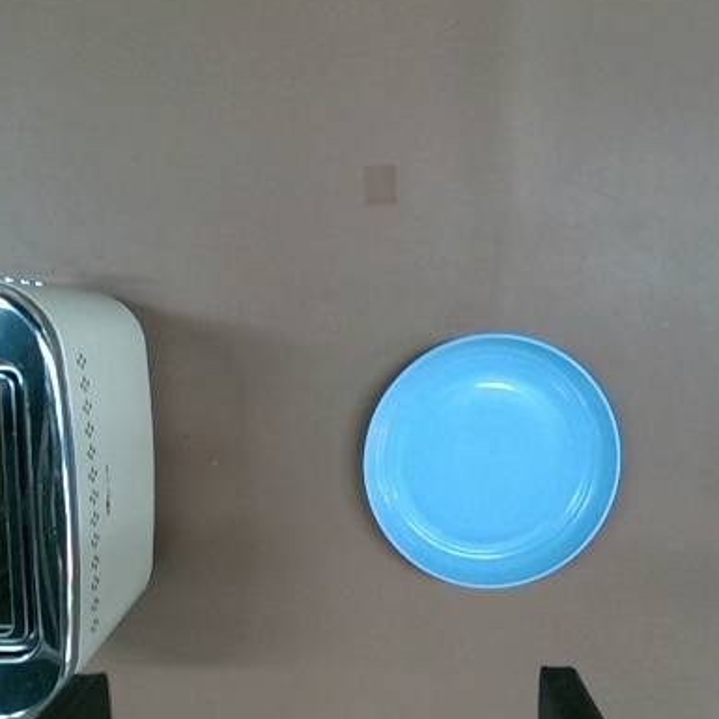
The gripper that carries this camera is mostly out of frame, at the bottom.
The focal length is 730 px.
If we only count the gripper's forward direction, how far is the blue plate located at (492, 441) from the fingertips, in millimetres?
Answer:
406 millimetres
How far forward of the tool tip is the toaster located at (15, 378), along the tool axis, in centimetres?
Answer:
21.9 centimetres
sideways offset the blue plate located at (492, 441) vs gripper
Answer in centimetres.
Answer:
10.1 centimetres to the right
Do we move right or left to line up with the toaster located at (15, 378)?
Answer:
left
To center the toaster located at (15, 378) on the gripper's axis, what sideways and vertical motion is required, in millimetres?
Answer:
179 millimetres to the left; 62 millimetres up
